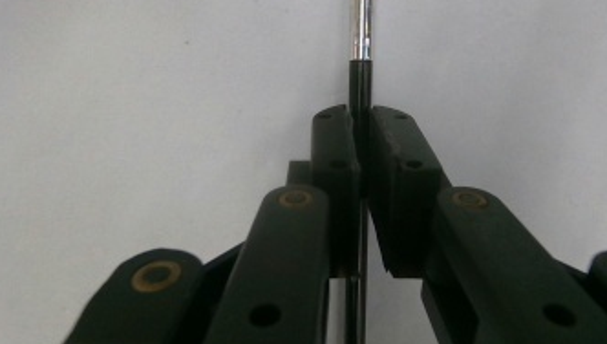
Operator: Which is the more faraway one, the spot at pixel (x=125, y=172) or the spot at pixel (x=423, y=147)? Answer in a sentence.
Robot: From the camera's viewpoint, the farther of the spot at pixel (x=125, y=172) and the spot at pixel (x=423, y=147) is the spot at pixel (x=125, y=172).
Operator: depth from camera for the brush @ (x=362, y=28)
Answer in a sentence.
Robot: The picture puts the brush @ (x=362, y=28) at a depth of 104 mm.
Operator: Report the depth value at the spot at pixel (x=401, y=134). Answer in a sentence.
Robot: From the lens, the spot at pixel (x=401, y=134) is about 86 mm away.
Operator: So how far away from us is the spot at pixel (x=339, y=341) in this picture? Answer in a sentence.
Robot: In camera coordinates, the spot at pixel (x=339, y=341) has a depth of 104 mm.
Operator: distance from the spot at pixel (x=0, y=50) to the brush @ (x=362, y=28)? Answer in a sentence.
Robot: A straight line from the spot at pixel (x=0, y=50) to the brush @ (x=362, y=28) would be 92 mm long.
Operator: The spot at pixel (x=161, y=209): more than 250 mm from the lens or not? (Y/N)
Robot: N
